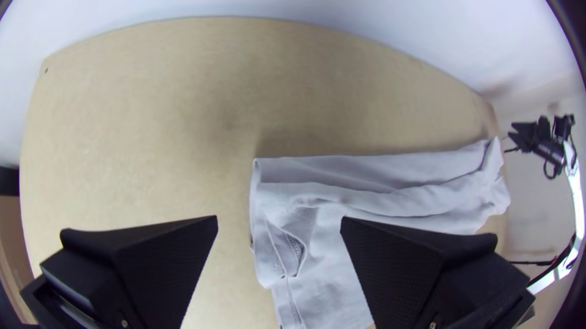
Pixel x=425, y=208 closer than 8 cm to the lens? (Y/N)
N

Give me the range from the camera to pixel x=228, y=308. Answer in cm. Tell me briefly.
Measured from the camera, pixel x=228, y=308 is 15.5 cm away.

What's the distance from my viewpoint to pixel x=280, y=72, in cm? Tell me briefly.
Seen from the camera, pixel x=280, y=72 lies at a depth of 19.8 cm.

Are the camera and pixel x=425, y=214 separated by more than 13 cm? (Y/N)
Y

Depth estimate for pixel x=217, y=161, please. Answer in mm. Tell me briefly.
The camera is separated from pixel x=217, y=161 by 170 mm.

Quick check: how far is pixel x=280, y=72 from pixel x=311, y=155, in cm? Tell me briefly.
The straight-line distance between pixel x=280, y=72 and pixel x=311, y=155 is 8.9 cm.

